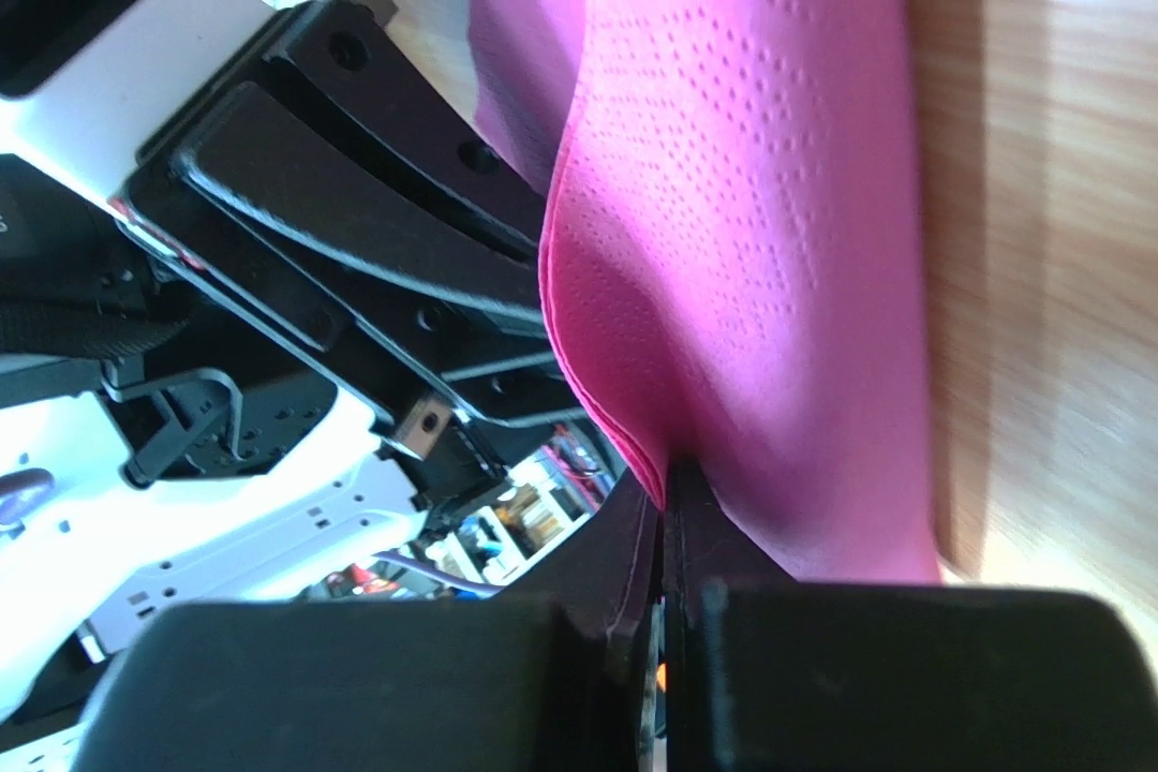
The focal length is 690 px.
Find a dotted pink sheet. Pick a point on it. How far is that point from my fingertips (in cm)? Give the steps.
Where the fingertips would meet: pixel (659, 463), depth ≈ 14.9 cm
Dotted pink sheet: pixel (730, 269), depth ≈ 9.6 cm
Ahead = object depth − fingertip depth = 9.6 − 14.9 = -5.3 cm
Right of the fingertips ≈ 1.0 cm
Down from the fingertips ≈ -3.3 cm
Distance = √(ahead² + right² + down²) = √((-5.3)² + 1.0² + (-3.3)²) = 6.3 cm
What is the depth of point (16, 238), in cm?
17.6
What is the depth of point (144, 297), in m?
0.20
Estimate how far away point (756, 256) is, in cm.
9.2
